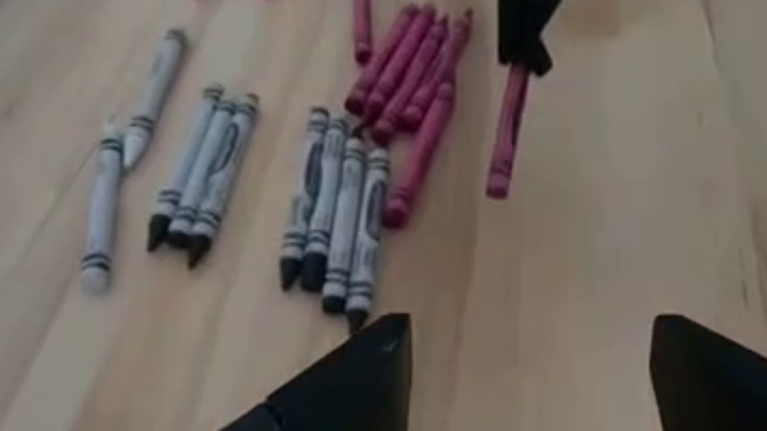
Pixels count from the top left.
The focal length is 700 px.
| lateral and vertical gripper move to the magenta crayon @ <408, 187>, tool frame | 0.040 m left / 0.024 m down |
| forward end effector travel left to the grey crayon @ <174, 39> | 0.242 m |
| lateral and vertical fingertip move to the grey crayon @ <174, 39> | 0.157 m left / 0.027 m up |
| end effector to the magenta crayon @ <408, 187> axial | 0.168 m |
